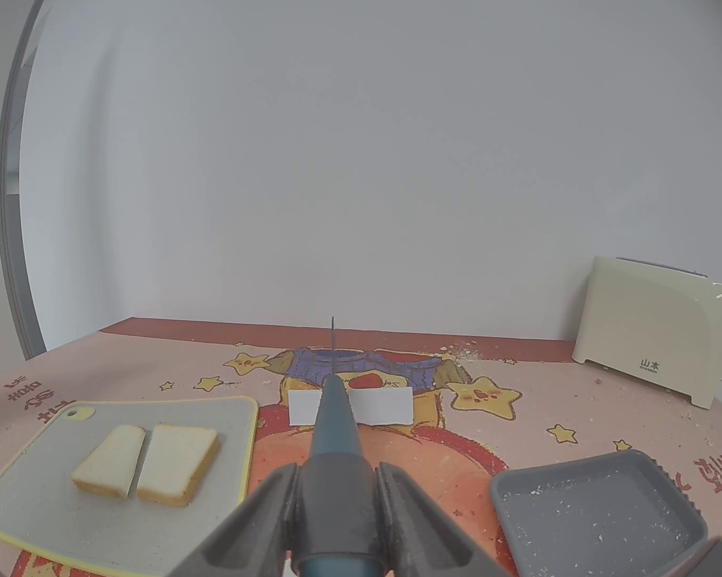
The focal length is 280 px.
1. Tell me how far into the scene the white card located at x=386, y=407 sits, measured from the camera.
0.227 metres.
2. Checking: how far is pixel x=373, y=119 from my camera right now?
0.427 metres.
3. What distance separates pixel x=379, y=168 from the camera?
0.440 metres.
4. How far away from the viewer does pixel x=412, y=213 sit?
0.444 metres.
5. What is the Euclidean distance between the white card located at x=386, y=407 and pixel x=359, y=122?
0.437 metres.
